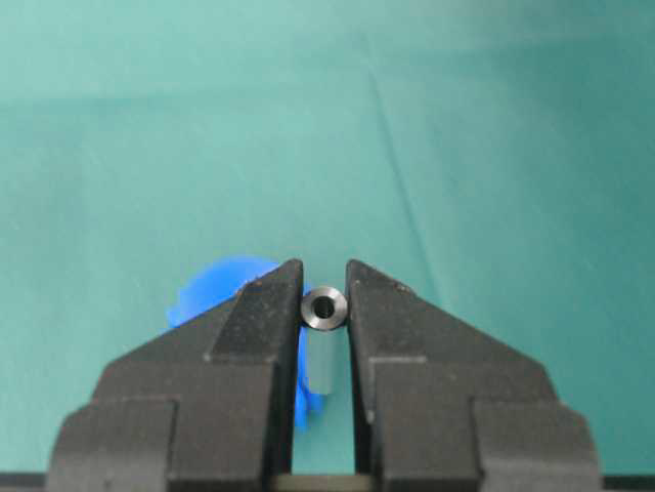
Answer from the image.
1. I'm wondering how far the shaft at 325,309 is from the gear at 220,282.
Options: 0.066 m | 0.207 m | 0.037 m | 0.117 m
0.117 m
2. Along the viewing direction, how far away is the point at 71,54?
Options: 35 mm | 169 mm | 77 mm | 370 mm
370 mm
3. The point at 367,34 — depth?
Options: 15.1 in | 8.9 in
15.1 in
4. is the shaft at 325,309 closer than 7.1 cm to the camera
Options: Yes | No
No
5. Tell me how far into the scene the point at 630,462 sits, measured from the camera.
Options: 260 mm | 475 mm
260 mm
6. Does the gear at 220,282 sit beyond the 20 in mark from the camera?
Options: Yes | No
No
